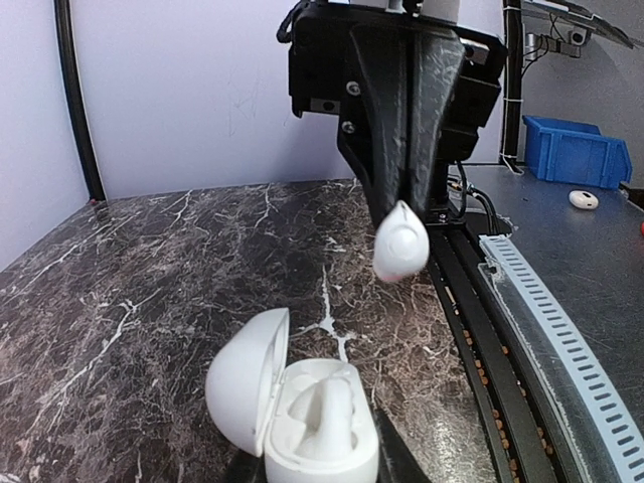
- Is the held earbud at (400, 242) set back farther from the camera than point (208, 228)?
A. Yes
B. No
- B
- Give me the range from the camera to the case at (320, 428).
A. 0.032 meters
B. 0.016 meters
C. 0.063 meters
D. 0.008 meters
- C
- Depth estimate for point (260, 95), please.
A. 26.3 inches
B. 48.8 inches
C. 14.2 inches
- A
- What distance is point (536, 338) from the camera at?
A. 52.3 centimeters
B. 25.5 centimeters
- B
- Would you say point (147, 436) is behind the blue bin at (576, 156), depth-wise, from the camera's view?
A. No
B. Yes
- A
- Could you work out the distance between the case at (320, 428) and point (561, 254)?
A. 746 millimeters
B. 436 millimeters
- B
